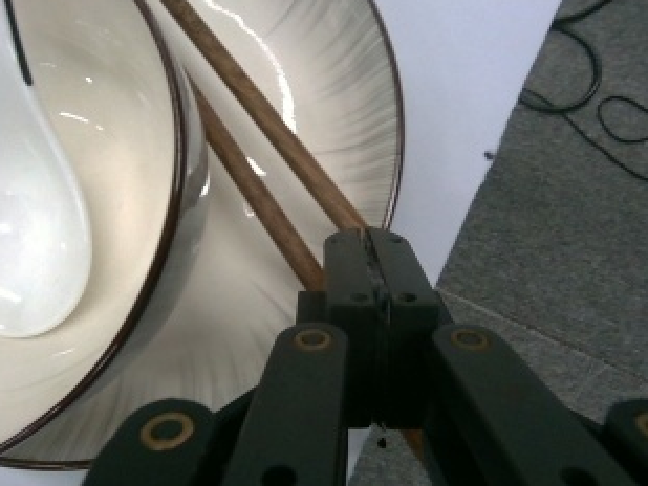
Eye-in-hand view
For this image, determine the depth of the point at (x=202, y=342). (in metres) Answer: 0.138 metres.
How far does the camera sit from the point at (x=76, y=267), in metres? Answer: 0.128 metres.
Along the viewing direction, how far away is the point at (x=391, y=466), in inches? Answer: 31.1 inches.
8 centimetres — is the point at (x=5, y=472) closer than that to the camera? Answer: No.
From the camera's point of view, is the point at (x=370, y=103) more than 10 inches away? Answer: No.
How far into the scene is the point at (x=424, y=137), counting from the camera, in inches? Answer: 6.3 inches.
